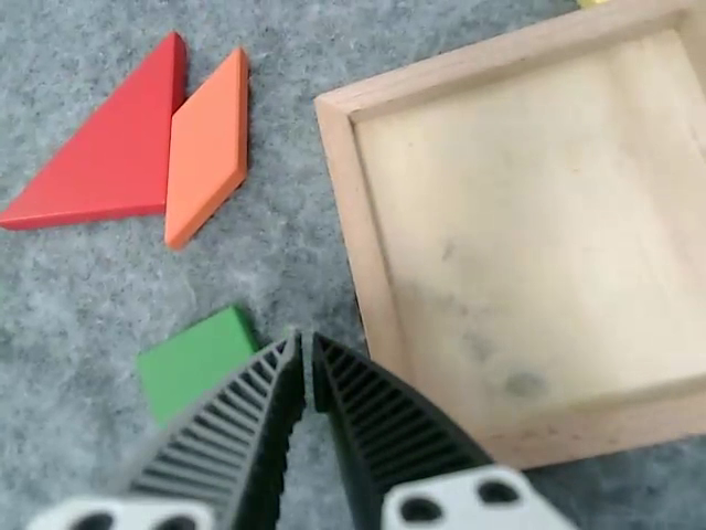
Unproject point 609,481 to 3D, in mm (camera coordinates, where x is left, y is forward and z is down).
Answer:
(-67, 130, 56)

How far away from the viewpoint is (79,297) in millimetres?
166

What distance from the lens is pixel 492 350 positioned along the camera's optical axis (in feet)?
0.457

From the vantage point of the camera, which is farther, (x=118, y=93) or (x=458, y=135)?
(x=118, y=93)

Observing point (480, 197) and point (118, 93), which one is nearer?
point (480, 197)

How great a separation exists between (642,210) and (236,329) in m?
0.120

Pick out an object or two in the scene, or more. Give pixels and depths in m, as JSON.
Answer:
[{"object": "red triangle", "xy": [115, 166], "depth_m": 0.168}, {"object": "orange parallelogram", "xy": [209, 142], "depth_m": 0.162}, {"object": "green square", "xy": [193, 359], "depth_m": 0.146}]

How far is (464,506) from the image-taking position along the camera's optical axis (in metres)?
0.069

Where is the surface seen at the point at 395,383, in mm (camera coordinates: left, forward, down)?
(-9, 104, 24)

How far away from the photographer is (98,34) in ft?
0.612

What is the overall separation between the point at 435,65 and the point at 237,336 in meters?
0.104

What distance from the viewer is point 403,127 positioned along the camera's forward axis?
0.158 meters

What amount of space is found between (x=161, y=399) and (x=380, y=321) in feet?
0.221

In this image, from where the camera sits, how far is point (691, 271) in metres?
0.132

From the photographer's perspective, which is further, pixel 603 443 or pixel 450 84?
pixel 450 84

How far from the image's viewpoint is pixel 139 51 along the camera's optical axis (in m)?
0.182

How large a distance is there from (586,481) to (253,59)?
16.5cm

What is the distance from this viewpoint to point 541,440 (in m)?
0.130
